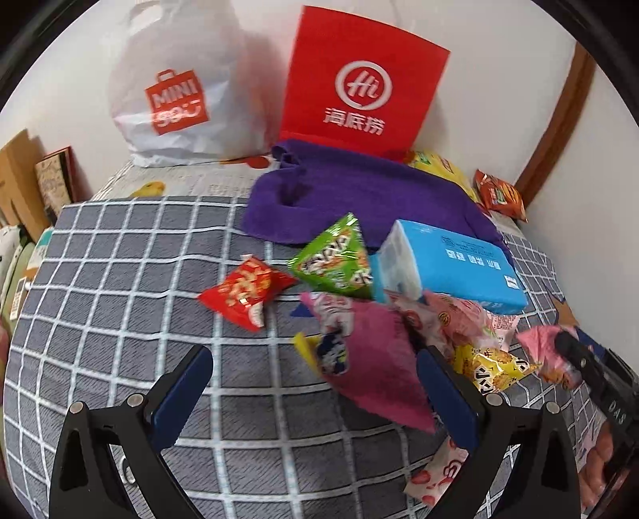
Question: How far off is the green packet at column 336, row 260 from whoever took this picture, in centimeters? Format: JSON
Answer: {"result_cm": 18.7}

Question: Let me know the depth of the blue box at column 459, row 264. Report lengths in centimeters. Format: JSON
Answer: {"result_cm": 19.0}

Question: Using depth, how far is the blue box at column 459, row 264 from point column 212, row 418, in centimeters? Format: JSON
Answer: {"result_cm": 22.7}

Question: Find the distance between the green packet at column 336, row 260 and the magenta packet at column 376, row 359. Report lengths in centimeters. Format: JSON
Answer: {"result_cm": 8.6}

Question: depth of the red packet at column 244, row 292
Report lengths in centimeters. Format: JSON
Answer: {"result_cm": 17.5}

Question: Given point column 226, row 282 and the magenta packet at column 376, row 359, return the one farther from the camera. Format: JSON
Answer: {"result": "point column 226, row 282"}

Question: Point column 212, row 418: less than 23 cm from camera? Format: JSON
Answer: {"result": true}

Question: how far away is the checked grey bedspread at column 120, row 280 from the camera in this shot
Report lengths in centimeters. Format: JSON
Answer: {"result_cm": 17.6}

